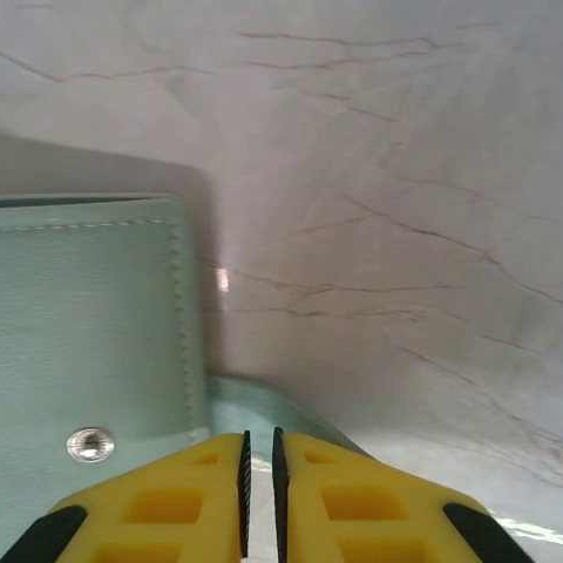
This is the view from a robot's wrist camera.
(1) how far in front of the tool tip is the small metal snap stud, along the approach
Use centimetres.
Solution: about 0.7 cm
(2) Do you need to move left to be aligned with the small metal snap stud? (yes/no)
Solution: yes
